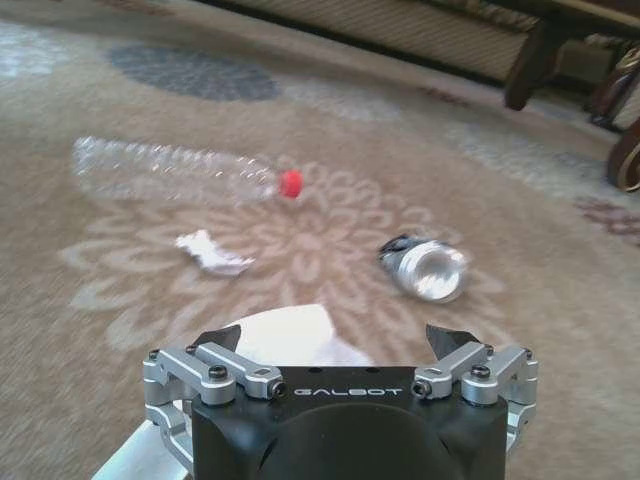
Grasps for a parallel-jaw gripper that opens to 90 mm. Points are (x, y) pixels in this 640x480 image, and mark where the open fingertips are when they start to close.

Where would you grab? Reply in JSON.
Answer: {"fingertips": [[196, 228], [223, 286]]}

